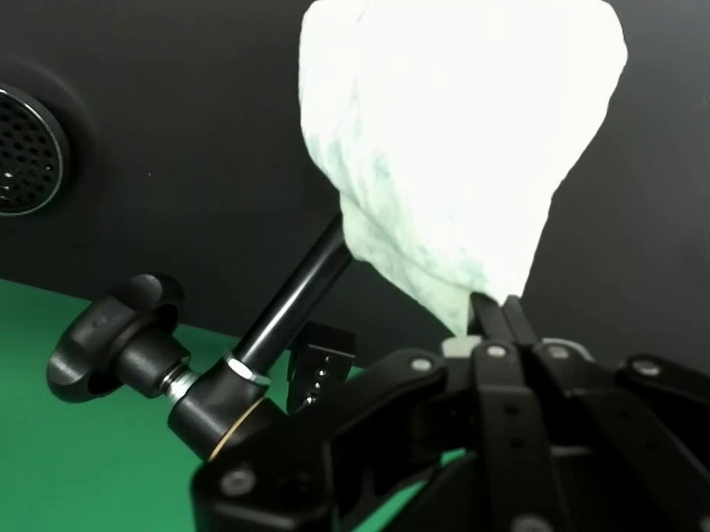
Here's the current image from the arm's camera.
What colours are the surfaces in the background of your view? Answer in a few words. Black and green
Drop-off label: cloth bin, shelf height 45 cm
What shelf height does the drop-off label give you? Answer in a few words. 45 cm
The point at (700, 185) closer than 200 mm to the lens? no
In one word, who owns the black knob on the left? Unknown
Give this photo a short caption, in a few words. Robot gripper holding a pale cloth
Using depth, how far is the point at (700, 185) from the surface at (443, 110) (millimeters)? Digits only. 385
